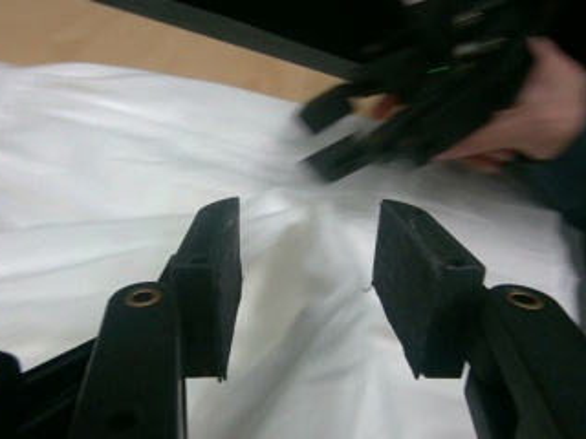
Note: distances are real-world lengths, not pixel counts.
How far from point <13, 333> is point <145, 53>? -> approximately 25.8 centimetres
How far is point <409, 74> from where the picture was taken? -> approximately 23.7 centimetres
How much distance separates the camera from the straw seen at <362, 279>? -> no straw visible
